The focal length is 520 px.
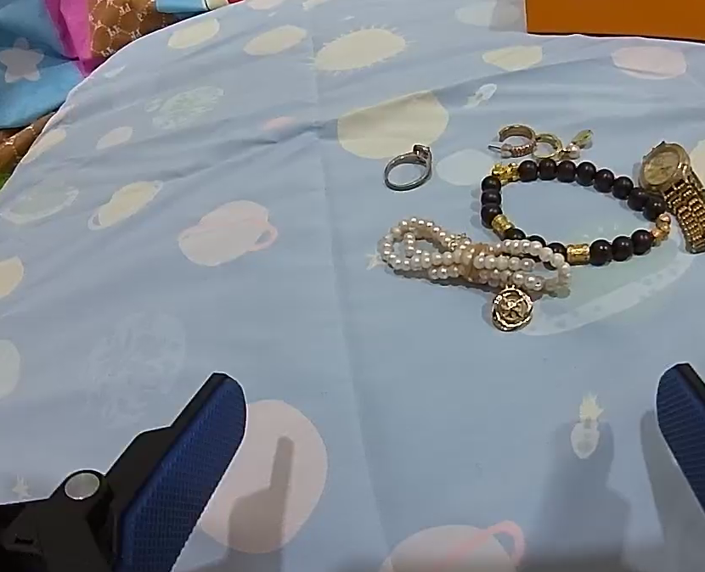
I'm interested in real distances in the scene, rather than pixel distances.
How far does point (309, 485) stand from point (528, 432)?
0.063m

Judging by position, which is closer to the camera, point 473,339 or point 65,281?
point 473,339

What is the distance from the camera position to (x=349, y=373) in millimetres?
164

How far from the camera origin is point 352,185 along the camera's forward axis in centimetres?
22.5

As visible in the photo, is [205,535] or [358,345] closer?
[205,535]

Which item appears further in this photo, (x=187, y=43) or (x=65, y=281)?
(x=187, y=43)

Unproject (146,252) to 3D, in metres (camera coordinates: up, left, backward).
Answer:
(0.013, 0.096, -0.230)

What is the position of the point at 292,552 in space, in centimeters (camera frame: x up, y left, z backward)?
(-7.3, 1.9, -13.1)

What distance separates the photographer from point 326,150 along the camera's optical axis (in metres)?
0.248

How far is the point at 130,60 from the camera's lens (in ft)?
1.388

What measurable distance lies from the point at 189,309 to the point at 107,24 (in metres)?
0.515

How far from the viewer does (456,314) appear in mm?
168

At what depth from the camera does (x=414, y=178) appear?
218mm

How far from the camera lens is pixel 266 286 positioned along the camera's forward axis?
198 millimetres

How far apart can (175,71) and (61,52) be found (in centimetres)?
33.0

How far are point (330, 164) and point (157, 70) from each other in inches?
9.42

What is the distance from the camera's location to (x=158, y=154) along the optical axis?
0.948 ft
